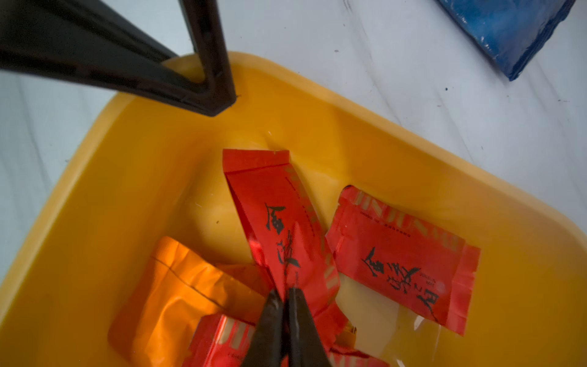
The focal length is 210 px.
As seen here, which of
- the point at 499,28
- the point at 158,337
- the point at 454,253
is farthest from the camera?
the point at 499,28

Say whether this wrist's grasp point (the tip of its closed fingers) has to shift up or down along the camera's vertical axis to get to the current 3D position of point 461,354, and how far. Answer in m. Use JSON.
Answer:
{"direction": "down", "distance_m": 0.059}

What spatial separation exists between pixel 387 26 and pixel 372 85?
56mm

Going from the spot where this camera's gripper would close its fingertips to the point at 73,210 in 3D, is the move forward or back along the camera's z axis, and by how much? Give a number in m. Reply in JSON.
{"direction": "back", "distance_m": 0.021}

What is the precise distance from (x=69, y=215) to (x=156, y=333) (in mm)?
60

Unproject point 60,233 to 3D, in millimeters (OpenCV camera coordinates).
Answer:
(-81, 17, 73)

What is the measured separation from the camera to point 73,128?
0.418ft

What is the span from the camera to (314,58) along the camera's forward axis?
162 millimetres

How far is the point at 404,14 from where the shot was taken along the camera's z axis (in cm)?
18.4

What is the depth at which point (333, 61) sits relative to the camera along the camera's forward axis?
0.542ft

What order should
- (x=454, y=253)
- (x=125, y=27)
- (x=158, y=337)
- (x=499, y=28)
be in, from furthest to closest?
(x=499, y=28)
(x=454, y=253)
(x=158, y=337)
(x=125, y=27)

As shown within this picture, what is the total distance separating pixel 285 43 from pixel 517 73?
0.209 meters

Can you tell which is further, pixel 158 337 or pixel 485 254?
pixel 485 254

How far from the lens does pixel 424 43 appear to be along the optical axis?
18.4 cm

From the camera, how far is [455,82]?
18.5cm

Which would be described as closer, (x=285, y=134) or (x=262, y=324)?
(x=262, y=324)

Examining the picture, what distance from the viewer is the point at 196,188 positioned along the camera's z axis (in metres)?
0.130

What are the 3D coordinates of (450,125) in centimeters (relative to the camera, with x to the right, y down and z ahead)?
(14.1, -4.7, 17.7)

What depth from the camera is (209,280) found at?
10.0cm

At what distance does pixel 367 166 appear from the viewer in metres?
0.113

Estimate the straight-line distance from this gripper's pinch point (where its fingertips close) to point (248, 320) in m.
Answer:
0.022

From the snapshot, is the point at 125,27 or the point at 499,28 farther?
the point at 499,28

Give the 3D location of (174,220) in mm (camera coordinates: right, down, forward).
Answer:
(-68, 21, 124)

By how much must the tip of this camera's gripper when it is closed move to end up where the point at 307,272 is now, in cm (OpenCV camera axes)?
(0.9, -1.1, 0.4)

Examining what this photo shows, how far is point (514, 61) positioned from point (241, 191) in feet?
0.868

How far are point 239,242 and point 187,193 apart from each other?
0.043 meters

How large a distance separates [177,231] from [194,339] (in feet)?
0.184
